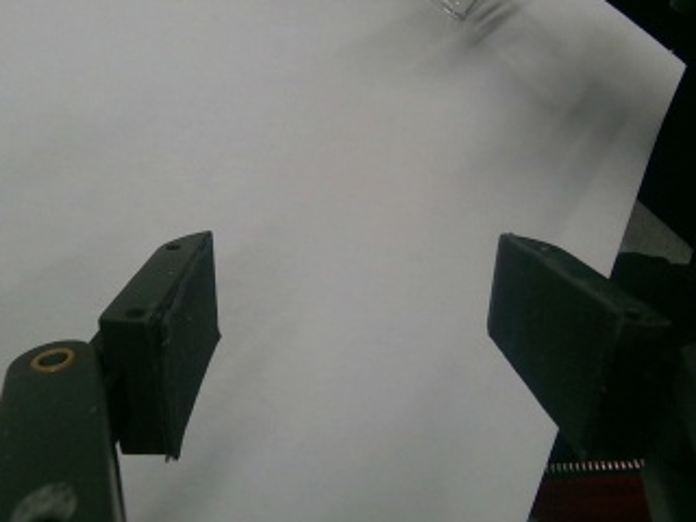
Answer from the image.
### What's the camera's distance to point (46, 483)? In cm, please. Round it.
Roughly 5 cm

### Depth of point (436, 77) minus depth of point (233, 55)? In cm, please. Round it.
Roughly 7 cm

### Estimate how far from the lens point (203, 418) is. In cm, please. Round it.
Roughly 15 cm

### How far apart are point (647, 133) and point (127, 405) in real space, point to point? In cm, please. Round it.
Roughly 42 cm

